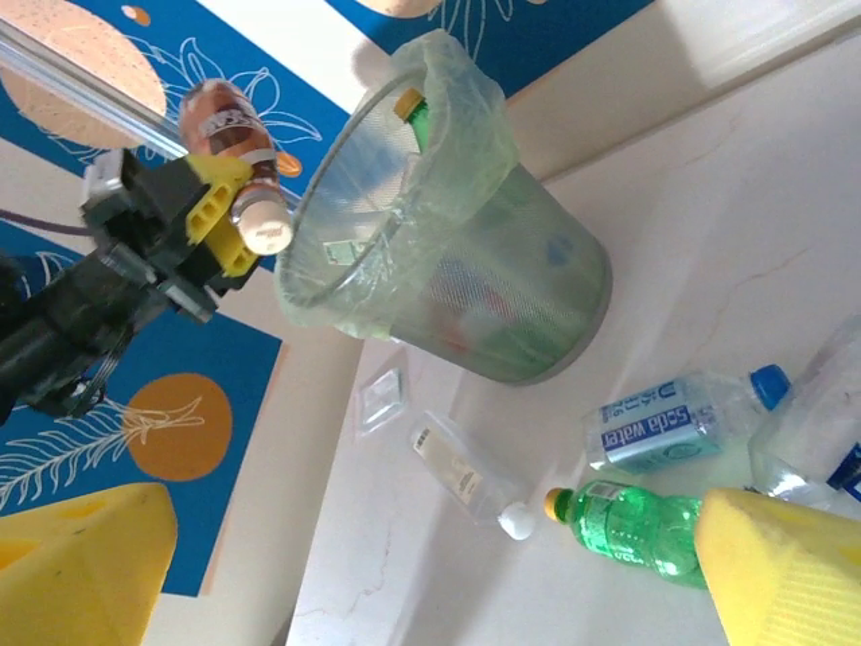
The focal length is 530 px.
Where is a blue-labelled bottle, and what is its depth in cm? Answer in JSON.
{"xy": [682, 417], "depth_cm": 40.3}
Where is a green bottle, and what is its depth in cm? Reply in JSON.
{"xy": [638, 528], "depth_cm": 39.4}
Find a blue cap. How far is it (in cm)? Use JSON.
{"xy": [770, 382], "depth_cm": 38.0}
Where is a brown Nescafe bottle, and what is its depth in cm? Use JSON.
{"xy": [219, 121], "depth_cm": 36.3}
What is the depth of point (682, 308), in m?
0.505
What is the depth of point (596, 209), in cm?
65.3
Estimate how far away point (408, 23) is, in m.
0.603
